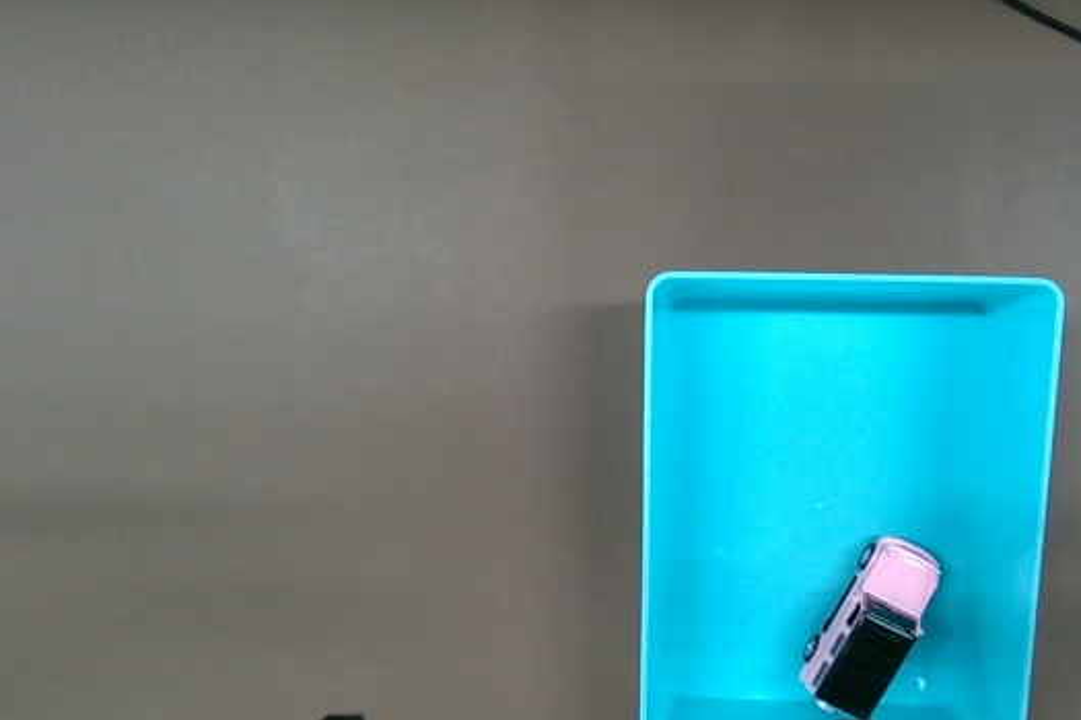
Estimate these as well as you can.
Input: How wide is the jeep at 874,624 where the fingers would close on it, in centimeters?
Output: 5.8 centimeters, roughly.
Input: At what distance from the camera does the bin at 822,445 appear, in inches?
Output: 22.5 inches or so.
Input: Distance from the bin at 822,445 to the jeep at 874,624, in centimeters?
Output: ~13.0 centimeters
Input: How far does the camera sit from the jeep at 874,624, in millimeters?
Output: Estimated at 526 millimeters.
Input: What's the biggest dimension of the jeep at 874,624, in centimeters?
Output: 12.8 centimeters end to end.
